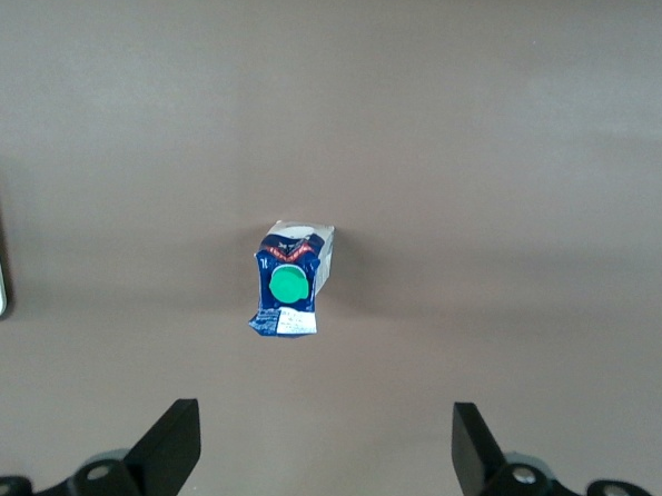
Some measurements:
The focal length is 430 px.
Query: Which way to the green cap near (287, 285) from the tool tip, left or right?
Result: Left
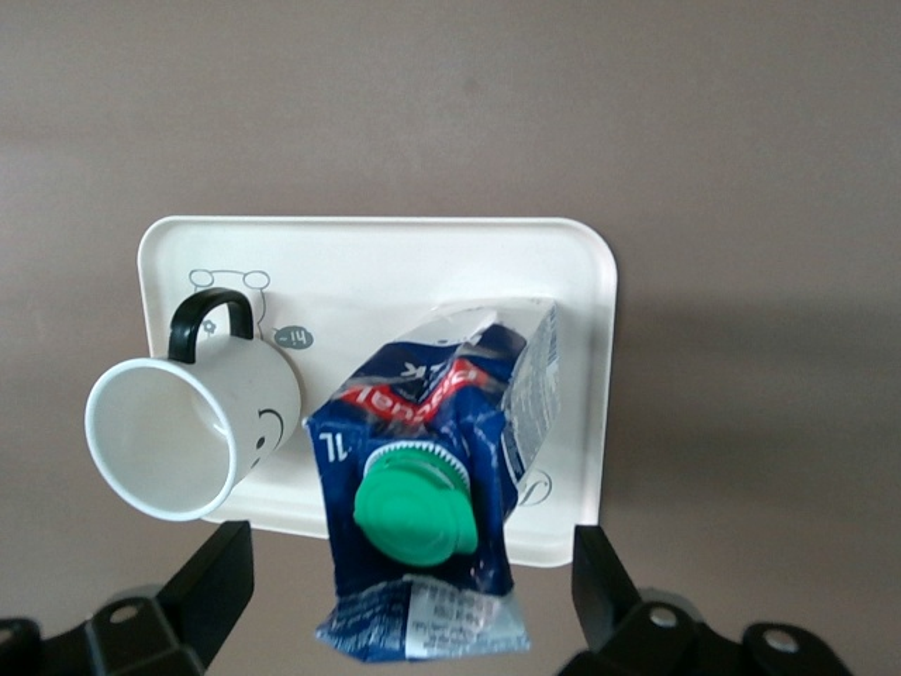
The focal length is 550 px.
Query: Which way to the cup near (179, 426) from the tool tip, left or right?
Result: Left
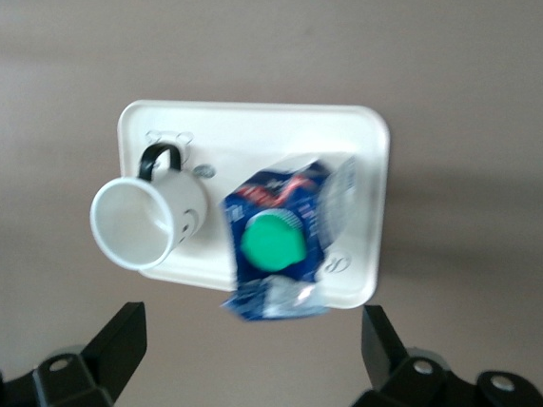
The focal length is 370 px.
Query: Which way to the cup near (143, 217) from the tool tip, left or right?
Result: Left
